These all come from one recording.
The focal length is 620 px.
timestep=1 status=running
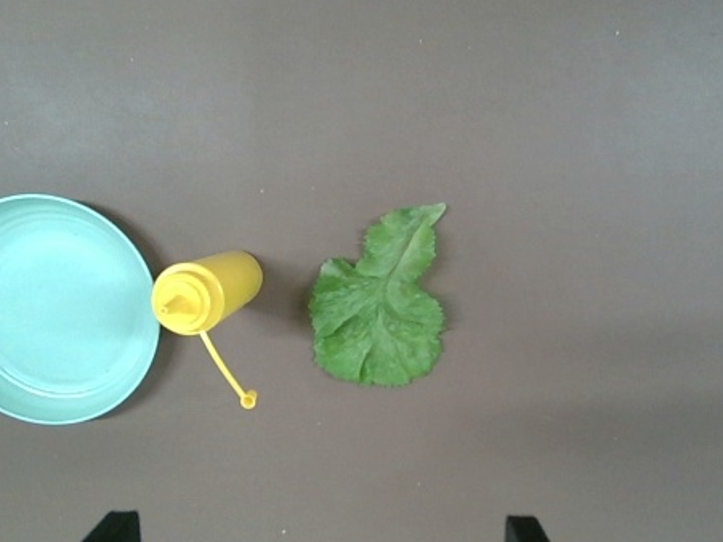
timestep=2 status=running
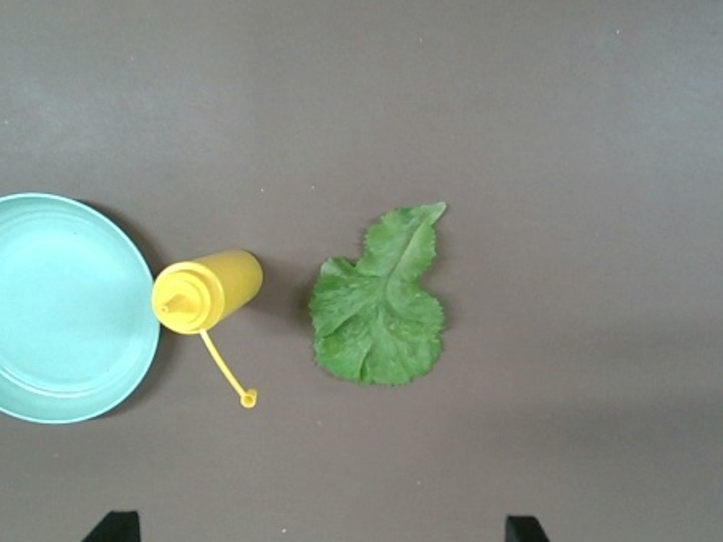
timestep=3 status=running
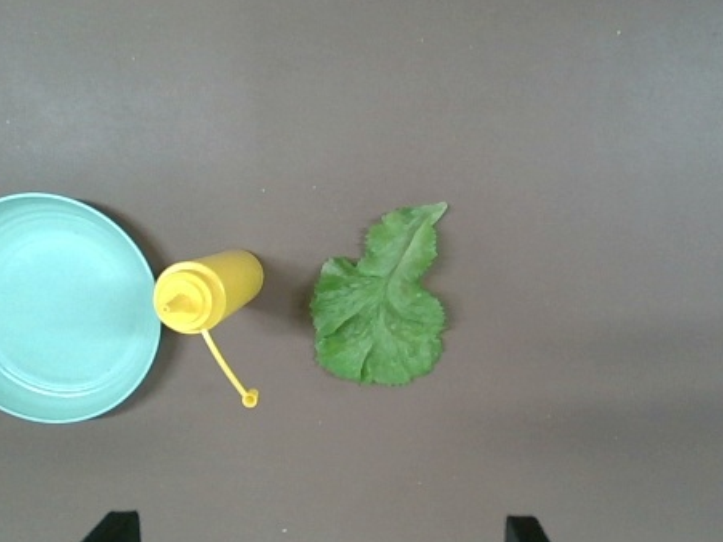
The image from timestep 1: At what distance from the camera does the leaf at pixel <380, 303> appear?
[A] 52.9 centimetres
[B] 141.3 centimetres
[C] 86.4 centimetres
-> [A] 52.9 centimetres
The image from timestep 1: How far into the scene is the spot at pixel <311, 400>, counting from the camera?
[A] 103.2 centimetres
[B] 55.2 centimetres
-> [B] 55.2 centimetres
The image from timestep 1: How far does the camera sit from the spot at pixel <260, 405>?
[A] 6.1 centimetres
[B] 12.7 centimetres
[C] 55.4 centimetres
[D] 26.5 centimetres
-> [C] 55.4 centimetres
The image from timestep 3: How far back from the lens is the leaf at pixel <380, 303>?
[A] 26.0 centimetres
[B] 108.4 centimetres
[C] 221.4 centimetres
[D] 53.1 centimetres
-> [D] 53.1 centimetres
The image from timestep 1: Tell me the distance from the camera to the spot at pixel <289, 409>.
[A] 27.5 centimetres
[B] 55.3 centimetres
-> [B] 55.3 centimetres
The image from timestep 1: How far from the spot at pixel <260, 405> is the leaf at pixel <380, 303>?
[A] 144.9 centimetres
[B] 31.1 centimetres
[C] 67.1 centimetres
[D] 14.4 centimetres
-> [D] 14.4 centimetres
